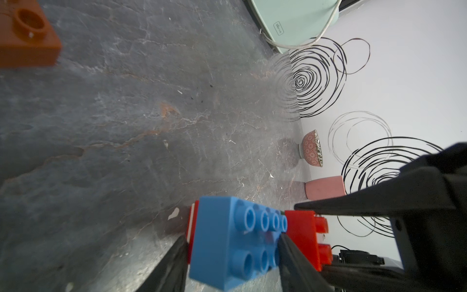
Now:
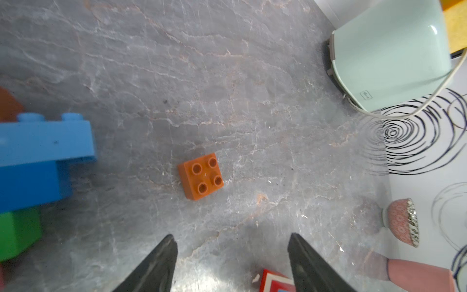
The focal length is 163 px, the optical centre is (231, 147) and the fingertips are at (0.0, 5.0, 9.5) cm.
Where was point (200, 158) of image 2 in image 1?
out of view
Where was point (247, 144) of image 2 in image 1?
[130, 24]
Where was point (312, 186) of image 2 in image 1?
[237, 111]
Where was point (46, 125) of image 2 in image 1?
out of view
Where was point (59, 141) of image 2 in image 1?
out of view
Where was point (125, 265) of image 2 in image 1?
out of view
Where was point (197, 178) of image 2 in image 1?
out of view
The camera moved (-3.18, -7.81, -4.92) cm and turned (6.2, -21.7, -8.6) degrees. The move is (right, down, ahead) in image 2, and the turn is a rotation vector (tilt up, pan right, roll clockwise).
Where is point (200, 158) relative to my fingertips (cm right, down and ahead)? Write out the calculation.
Match in image 1: out of view, so can't triangulate
Estimated depth: about 14.5 cm
Right of the camera = (x - centre x) * depth / focal length = (200 - 231) * 14.5 / 163 = -2.8 cm
Down from the camera = (y - centre y) * depth / focal length = (158 - 147) * 14.5 / 163 = 1.0 cm
From the fingertips = (right, down, depth) - fingertips = (-2.8, 1.0, 14.5) - (0.0, 5.0, 9.5) = (-2.8, -4.0, 5.0) cm
Between the fingers? no
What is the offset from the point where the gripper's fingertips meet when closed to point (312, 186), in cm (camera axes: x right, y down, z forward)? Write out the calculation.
Match in image 1: (237, 111)
Lens distortion: small, but non-square pixels can throw off triangulation
Estimated depth: about 27.8 cm
Right of the camera: about 13.8 cm
Down from the camera: about 6.2 cm
From the fingertips = (right, down, depth) - fingertips = (13.8, 6.2, 27.8) - (0.0, 5.0, 9.5) = (13.8, 1.2, 18.3) cm
Between the fingers? no
